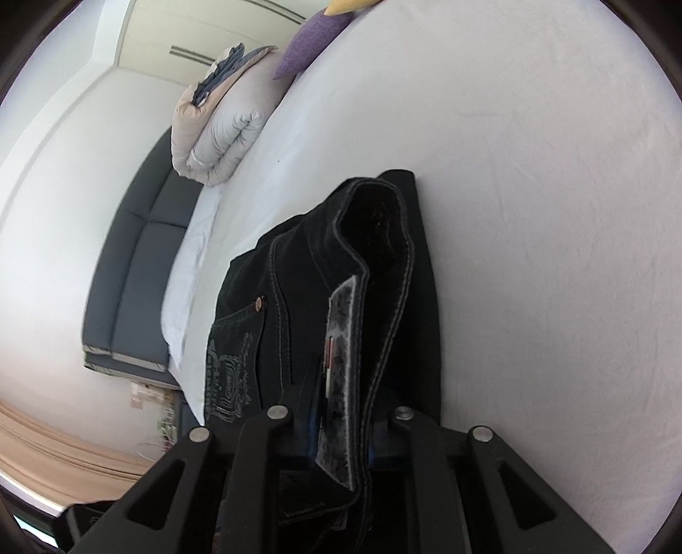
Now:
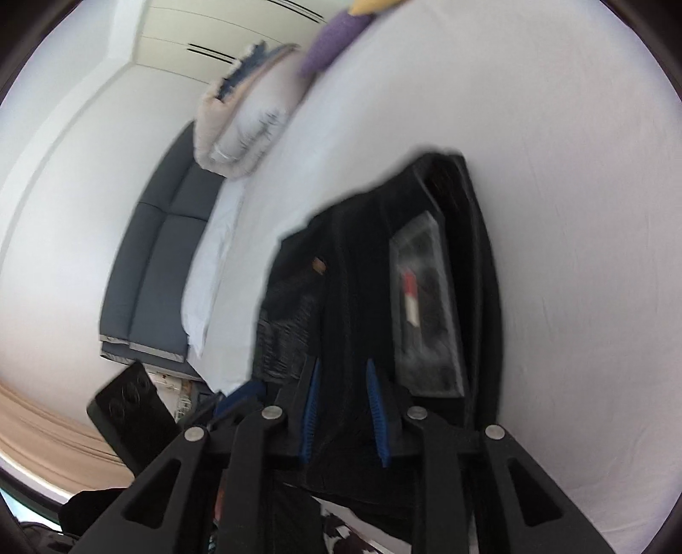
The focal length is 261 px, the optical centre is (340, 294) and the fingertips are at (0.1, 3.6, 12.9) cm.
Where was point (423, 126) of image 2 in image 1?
[386, 134]
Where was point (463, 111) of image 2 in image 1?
[425, 114]
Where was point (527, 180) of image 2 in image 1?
[487, 197]
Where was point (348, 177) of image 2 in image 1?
[308, 192]
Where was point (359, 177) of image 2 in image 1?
[316, 193]
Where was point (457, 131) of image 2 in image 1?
[416, 138]
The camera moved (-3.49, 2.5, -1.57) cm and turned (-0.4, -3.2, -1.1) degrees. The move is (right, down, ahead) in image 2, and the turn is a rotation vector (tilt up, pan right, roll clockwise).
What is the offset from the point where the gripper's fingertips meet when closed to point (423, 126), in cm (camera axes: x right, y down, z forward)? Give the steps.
Match in image 1: (386, 134)
Lens distortion: too large to triangulate
Depth by eye ≈ 21.6 cm
Right of the camera ≈ 8.5 cm
Down from the camera ≈ -17.2 cm
Offset = (right, down, depth) - fingertips = (8.5, -17.2, 21.6) - (0.1, 3.6, 12.9) = (8.4, -20.8, 8.7) cm
Between the fingers? no
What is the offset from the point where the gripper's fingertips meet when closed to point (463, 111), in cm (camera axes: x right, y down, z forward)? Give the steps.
Match in image 1: (425, 114)
Lens distortion: too large to triangulate
Depth by eye ≈ 17.9 cm
Right of the camera ≈ 11.5 cm
Down from the camera ≈ -17.2 cm
Offset = (right, down, depth) - fingertips = (11.5, -17.2, 17.9) - (0.1, 3.6, 12.9) = (11.4, -20.8, 5.0) cm
Between the fingers? no
